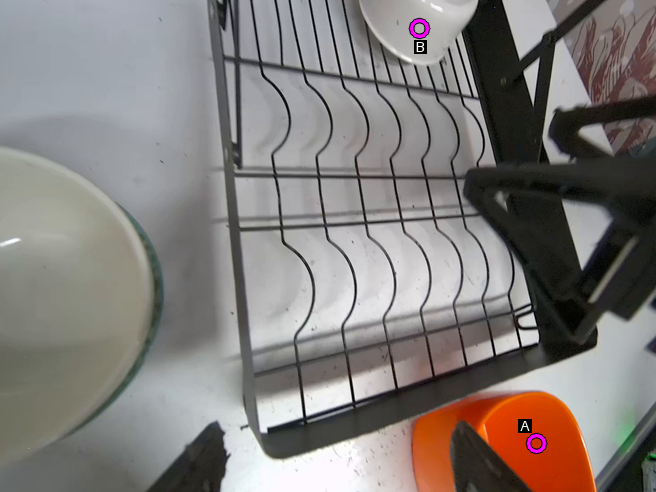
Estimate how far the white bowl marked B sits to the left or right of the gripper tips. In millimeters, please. It's 79 millimetres to the right.
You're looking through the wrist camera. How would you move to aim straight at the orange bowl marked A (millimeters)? The offset is 160 millimetres to the right and 139 millimetres down.
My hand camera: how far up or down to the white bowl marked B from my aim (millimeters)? 141 millimetres up.
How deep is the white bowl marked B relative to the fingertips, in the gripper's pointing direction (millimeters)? About 266 millimetres along the axis.
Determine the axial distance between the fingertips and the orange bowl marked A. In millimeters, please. The orange bowl marked A: 90 millimetres.
